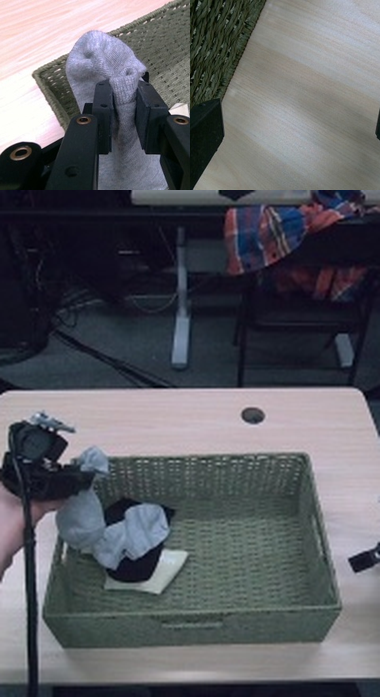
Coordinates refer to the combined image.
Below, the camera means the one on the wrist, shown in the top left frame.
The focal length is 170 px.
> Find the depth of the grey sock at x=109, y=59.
about 13 cm
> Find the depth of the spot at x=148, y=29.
about 24 cm
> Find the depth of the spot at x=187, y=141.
about 6 cm
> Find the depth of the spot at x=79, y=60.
about 13 cm
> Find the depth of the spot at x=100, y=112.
about 8 cm
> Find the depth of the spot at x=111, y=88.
about 11 cm
